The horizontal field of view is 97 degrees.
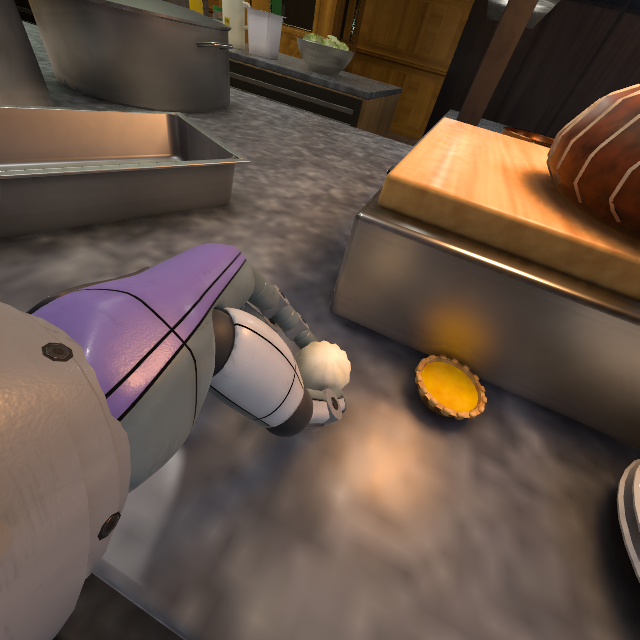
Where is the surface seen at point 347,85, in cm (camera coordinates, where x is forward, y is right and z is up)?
(133.2, 12.9, 109.9)

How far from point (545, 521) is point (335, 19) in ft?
12.483

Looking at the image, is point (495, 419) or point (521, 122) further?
point (521, 122)

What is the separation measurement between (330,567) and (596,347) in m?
0.211

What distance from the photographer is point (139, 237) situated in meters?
0.296

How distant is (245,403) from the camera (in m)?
0.095

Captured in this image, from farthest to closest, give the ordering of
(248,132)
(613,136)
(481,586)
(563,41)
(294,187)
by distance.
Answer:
(563,41) > (248,132) > (294,187) > (613,136) > (481,586)

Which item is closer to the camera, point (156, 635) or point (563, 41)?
point (156, 635)

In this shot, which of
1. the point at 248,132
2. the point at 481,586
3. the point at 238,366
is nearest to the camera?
the point at 238,366

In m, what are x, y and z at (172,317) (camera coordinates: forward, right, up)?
(0.069, -0.036, 0.001)

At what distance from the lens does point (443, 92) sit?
4678 millimetres

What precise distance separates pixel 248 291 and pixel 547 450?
0.795ft

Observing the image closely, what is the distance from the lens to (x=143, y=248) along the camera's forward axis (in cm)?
28.5

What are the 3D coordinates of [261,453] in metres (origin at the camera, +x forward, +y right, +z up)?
(0.171, -0.035, -0.080)

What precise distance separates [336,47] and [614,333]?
1.830m

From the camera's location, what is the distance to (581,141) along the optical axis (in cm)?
20.2

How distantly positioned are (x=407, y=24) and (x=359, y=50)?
78.0 centimetres

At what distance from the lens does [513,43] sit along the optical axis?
44.7cm

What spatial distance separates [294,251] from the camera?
1.089 ft

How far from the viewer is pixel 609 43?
12.248ft

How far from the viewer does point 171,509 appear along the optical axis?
5.68 inches

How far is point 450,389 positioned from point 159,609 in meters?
0.203
